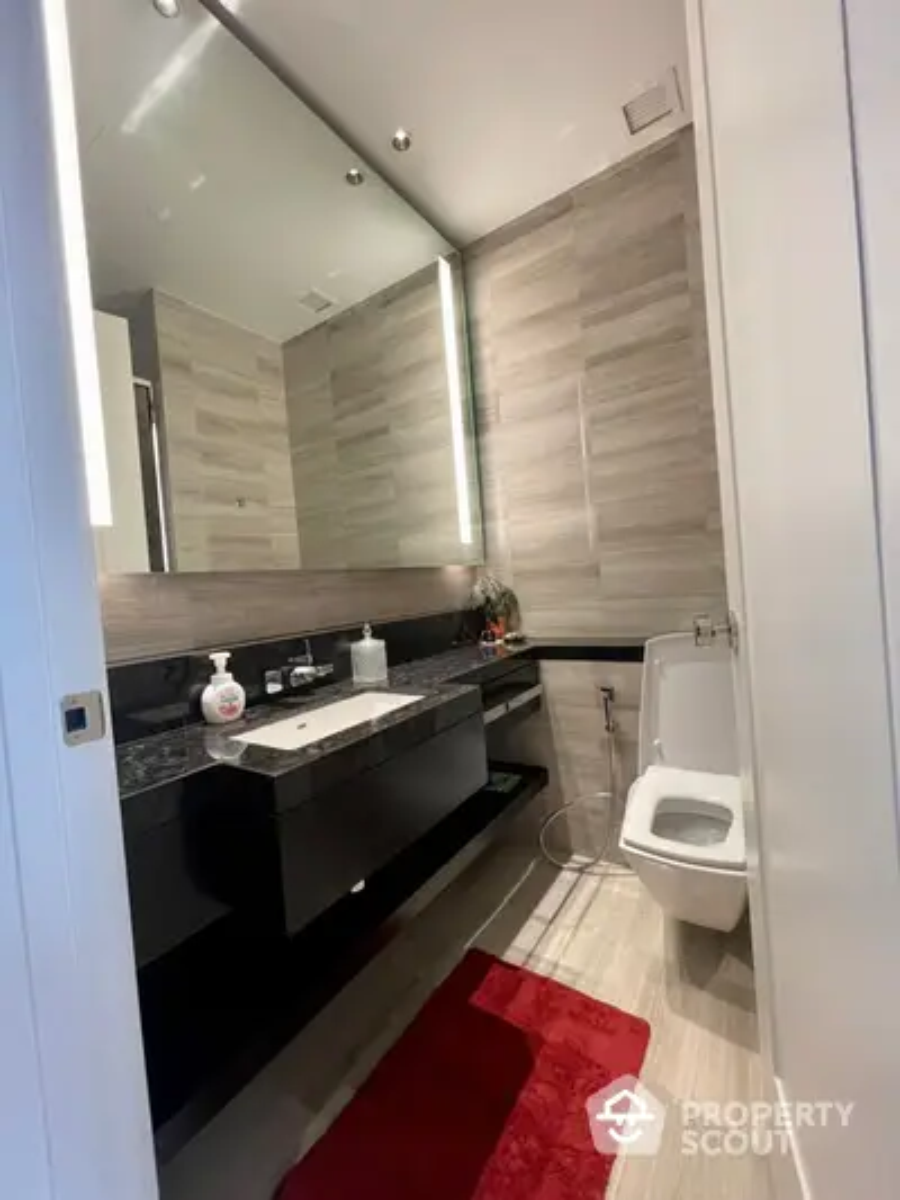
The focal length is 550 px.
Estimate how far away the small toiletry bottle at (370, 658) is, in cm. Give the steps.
Opposite edges: (366, 622), (370, 685)
True size ≈ 21.2 cm
Size in pixels = √((370 - 366)² + (685 - 622)²) = 63 px
Depth = focal length · true size / size in pixels = 550 · 21.2 / 63 = 185.1 cm
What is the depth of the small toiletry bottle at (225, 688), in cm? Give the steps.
Opposite edges: (224, 651), (223, 724)
True size ≈ 18.8 cm
Size in pixels = √((224 - 223)² + (724 - 651)²) = 73 px
Depth = focal length · true size / size in pixels = 550 · 18.8 / 73 = 141.6 cm
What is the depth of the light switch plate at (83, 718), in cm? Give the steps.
Opposite edges: (84, 691), (84, 744)
True size ≈ 6.1 cm
Size in pixels = 744 - 691 = 53 px
Depth = focal length · true size / size in pixels = 550 · 6.1 / 53 = 63.3 cm
